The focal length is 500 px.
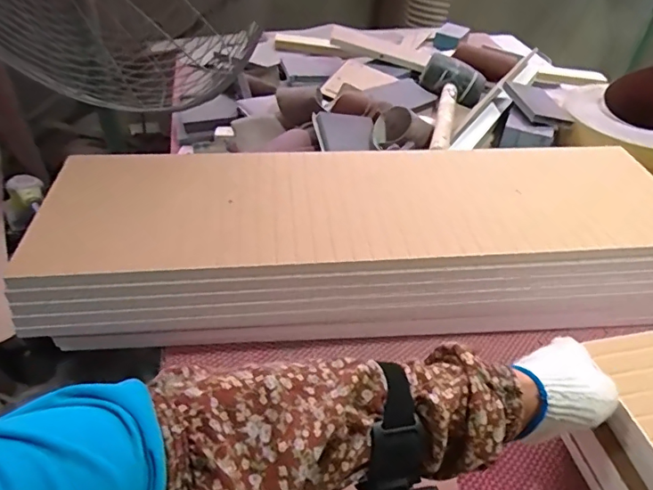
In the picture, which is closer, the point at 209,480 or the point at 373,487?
the point at 209,480

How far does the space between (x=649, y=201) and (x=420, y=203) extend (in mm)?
328

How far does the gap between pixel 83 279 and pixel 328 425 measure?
0.32 meters

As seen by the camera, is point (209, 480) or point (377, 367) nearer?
point (209, 480)

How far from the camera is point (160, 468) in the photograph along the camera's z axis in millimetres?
240

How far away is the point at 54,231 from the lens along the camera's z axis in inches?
25.69

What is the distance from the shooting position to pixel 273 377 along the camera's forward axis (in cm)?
30.2

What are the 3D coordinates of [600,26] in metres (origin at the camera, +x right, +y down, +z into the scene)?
(1.100, -0.876, 1.932)

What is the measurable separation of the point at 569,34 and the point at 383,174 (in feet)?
5.84

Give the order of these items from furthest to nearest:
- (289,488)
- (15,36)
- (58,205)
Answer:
1. (15,36)
2. (58,205)
3. (289,488)

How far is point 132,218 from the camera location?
64.5 centimetres

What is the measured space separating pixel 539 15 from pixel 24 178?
1.88 metres

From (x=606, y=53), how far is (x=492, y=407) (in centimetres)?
215.3

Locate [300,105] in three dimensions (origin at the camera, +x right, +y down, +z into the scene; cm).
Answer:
(-4.0, -22.1, 79.1)

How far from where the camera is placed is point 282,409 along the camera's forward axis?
28.9 centimetres

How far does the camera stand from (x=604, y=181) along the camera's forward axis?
26.61 inches

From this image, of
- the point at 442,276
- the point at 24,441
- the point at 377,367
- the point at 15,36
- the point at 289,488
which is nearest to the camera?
the point at 24,441

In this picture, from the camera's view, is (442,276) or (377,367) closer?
(377,367)

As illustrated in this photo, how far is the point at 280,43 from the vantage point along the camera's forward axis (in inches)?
43.96

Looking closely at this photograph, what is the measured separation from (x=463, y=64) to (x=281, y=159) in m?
0.46

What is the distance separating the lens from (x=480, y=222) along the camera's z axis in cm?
63.5

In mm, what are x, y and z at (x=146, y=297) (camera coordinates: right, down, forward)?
(-180, 53, 511)

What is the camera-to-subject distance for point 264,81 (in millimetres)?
939
